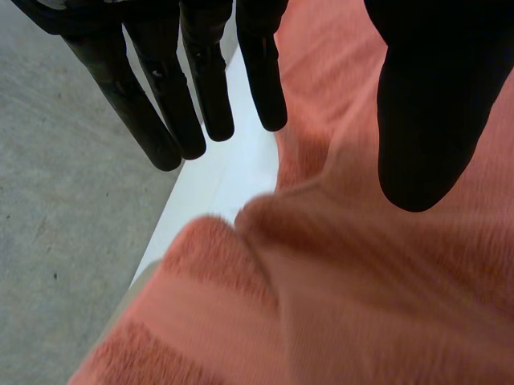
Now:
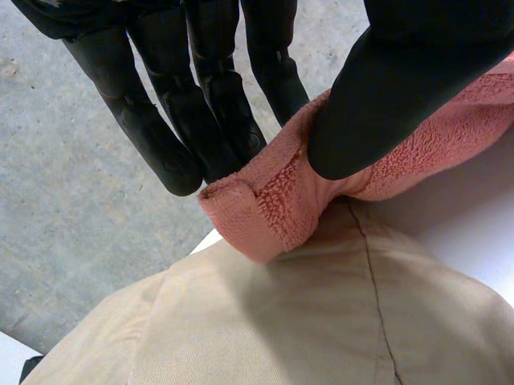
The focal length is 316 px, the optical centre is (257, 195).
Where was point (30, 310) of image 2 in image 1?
out of view
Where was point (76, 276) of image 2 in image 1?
out of view
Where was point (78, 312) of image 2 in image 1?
out of view
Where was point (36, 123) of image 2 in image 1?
out of view
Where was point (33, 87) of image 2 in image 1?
out of view
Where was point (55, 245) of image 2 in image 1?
out of view
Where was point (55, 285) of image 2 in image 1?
out of view
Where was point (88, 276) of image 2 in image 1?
out of view
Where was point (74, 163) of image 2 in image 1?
out of view
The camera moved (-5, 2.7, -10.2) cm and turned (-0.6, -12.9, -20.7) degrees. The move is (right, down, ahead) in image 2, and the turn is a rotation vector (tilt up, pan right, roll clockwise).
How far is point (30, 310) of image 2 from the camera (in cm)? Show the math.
Same point in image 1: out of view, so can't triangulate
Depth ≈ 53.2 cm
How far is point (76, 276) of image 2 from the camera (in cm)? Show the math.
Same point in image 1: out of view, so can't triangulate
Depth ≈ 54.7 cm
